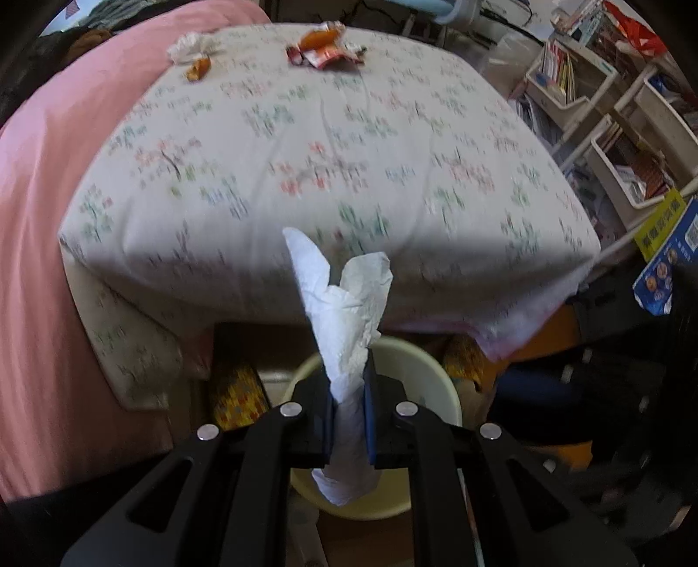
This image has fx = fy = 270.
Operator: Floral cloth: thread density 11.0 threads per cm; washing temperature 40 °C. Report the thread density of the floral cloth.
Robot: 11.0 threads per cm
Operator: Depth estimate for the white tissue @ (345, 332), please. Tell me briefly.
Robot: About 10.1 centimeters from the camera.
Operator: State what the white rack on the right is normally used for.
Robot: It is used for storing and organizing books and other small items.
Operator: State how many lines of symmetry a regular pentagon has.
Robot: A regular pentagon has five lines of symmetry.
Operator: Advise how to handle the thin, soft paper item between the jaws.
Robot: Grip it gently to avoid tearing it.
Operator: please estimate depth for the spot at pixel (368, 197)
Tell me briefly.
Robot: I'd estimate 14.6 centimeters.
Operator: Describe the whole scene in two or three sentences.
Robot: A black gripper holds a crumpled white tissue above a round, pale yellow-green container on the floor. Behind it is a surface covered with a white floral cloth, with some wrappers and scraps lying on top. Pink fabric hangs on the left, and a white rack filled with books and other items stands on the right.
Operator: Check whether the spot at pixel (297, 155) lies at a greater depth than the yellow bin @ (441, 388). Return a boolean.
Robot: false
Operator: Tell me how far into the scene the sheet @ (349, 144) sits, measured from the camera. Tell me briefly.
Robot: 16.5 centimeters, roughly.
